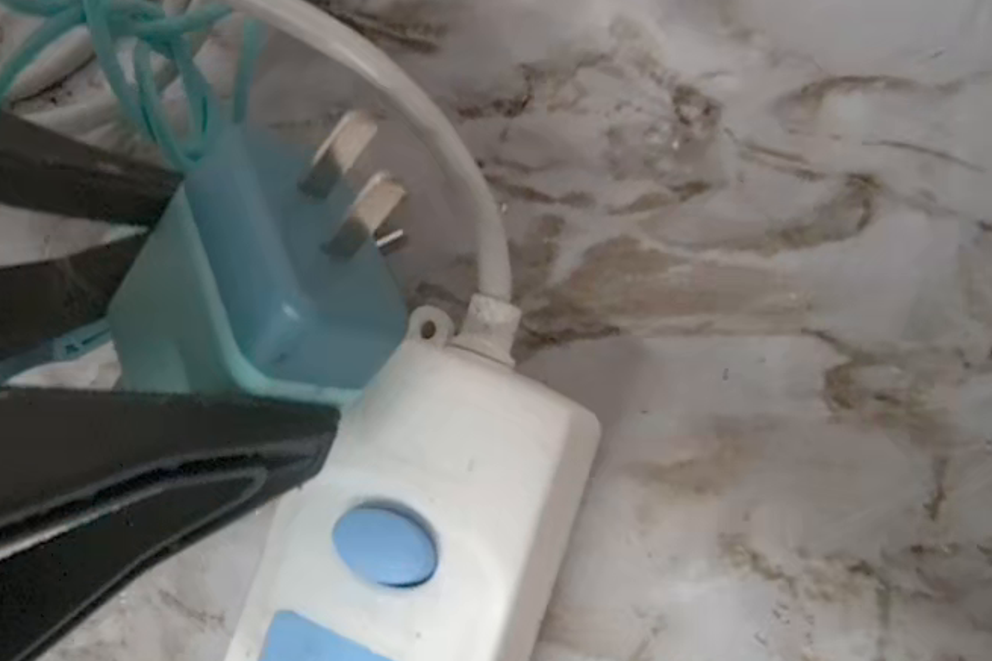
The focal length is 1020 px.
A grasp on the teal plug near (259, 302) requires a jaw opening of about 1.7 in.
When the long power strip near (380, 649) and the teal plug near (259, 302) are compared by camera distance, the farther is the long power strip.
